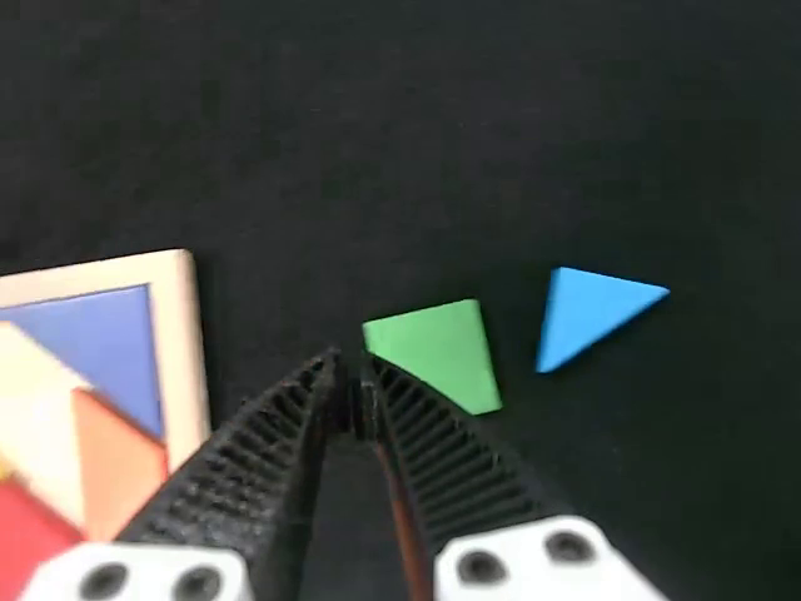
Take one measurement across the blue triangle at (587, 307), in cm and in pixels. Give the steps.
Actual size ≈ 2.4 cm
Edge pixels: (562, 268), (605, 334)
Size in the image = sqrt((605 - 562)^2 + (334 - 268)^2) = 79 px
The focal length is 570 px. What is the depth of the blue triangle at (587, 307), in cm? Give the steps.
Distance = focal length * actual size / size in the image = 570 * 2.4 / 79 = 17.3 cm
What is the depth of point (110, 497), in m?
0.17
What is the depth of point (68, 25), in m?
0.20
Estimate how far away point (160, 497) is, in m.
0.09
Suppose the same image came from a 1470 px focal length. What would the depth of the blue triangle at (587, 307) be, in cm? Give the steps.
Distance = focal length * actual size / size in the image = 1470 * 2.4 / 79 = 44.7 cm
